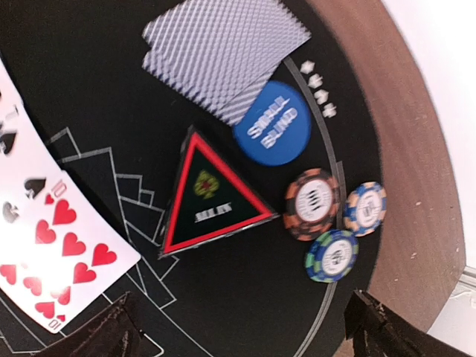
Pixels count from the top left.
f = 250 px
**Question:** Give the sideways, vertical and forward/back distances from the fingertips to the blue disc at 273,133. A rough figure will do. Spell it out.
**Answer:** two centimetres right, five centimetres up and eight centimetres forward

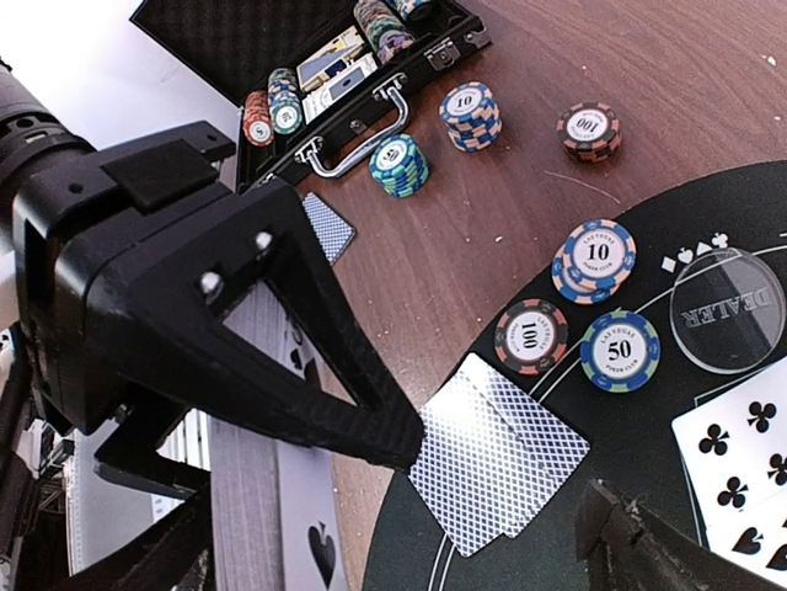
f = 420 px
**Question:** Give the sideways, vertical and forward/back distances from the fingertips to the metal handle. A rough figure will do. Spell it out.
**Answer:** one centimetre left, eleven centimetres up and thirty-one centimetres forward

